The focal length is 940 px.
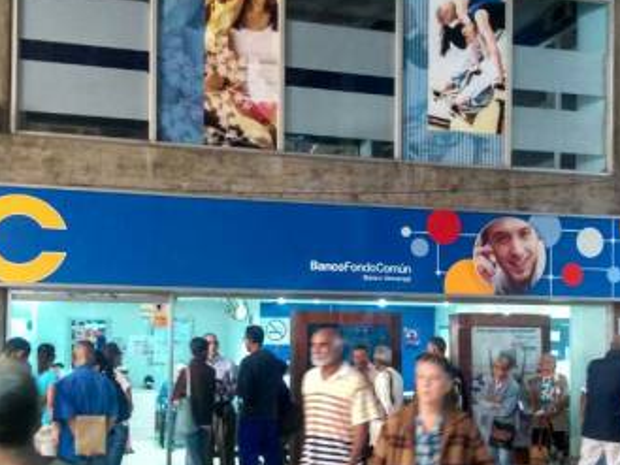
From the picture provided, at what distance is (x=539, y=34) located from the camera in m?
12.4

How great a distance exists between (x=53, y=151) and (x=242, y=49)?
8.11 feet

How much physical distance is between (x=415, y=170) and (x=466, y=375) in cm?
257

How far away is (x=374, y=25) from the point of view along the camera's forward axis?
1169cm

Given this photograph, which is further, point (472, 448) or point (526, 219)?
point (526, 219)

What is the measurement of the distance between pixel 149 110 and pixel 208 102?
67 centimetres

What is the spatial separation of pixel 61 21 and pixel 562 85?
246 inches

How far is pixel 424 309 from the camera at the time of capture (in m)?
11.5

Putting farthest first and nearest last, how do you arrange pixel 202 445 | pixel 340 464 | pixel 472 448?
1. pixel 202 445
2. pixel 340 464
3. pixel 472 448

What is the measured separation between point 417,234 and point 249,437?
3.36m

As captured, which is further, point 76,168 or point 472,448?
point 76,168

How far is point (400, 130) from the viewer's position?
1158cm

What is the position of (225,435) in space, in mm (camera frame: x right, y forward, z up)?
(-916, 10071, -2198)

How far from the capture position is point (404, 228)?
11.2m

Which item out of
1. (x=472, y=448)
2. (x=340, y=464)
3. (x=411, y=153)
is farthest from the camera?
(x=411, y=153)

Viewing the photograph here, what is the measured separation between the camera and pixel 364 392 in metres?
5.85

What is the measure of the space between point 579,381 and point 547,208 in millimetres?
2381

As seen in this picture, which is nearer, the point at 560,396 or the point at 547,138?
the point at 560,396

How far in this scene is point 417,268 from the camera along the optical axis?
443 inches

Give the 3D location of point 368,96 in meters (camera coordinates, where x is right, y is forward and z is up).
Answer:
(0.71, 11.55, 1.63)

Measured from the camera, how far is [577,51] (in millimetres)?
12463

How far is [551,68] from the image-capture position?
12.3 m

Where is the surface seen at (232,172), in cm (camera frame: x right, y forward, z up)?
(-87, 1081, 68)
